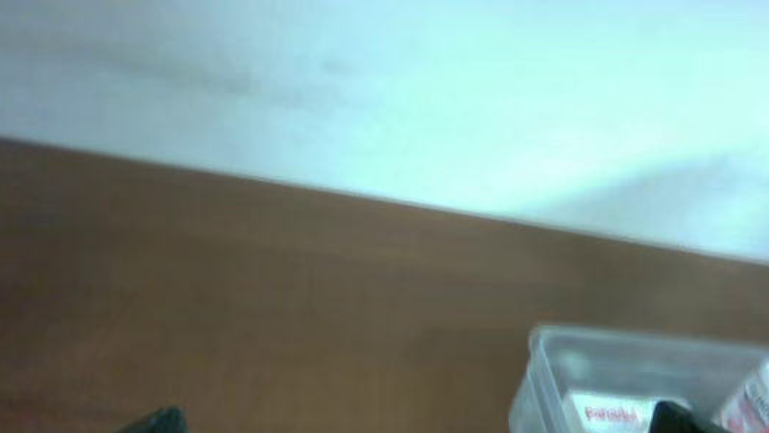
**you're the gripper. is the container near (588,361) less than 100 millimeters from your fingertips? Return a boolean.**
false

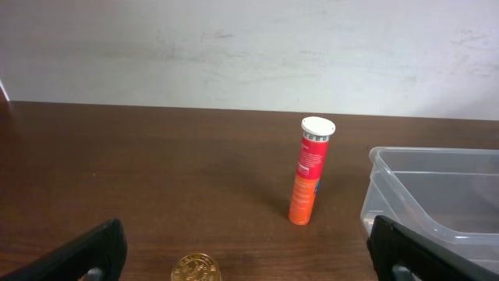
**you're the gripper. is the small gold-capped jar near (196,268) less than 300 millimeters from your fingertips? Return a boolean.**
true

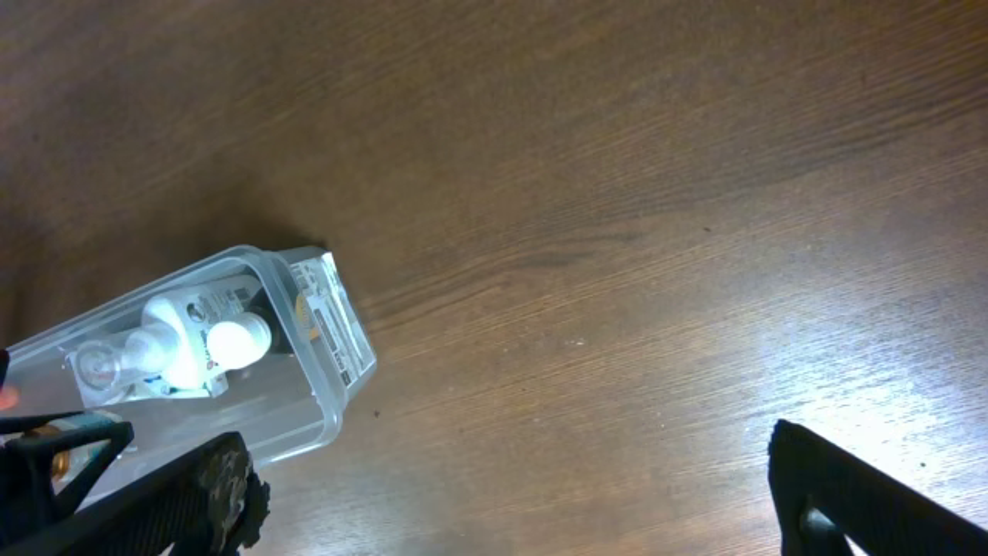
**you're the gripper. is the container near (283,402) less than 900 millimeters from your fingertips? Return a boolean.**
true

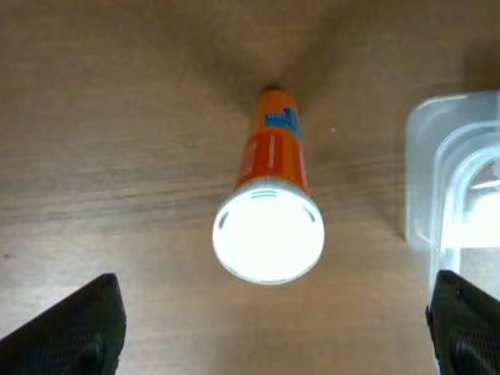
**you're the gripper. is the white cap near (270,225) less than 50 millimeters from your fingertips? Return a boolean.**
true

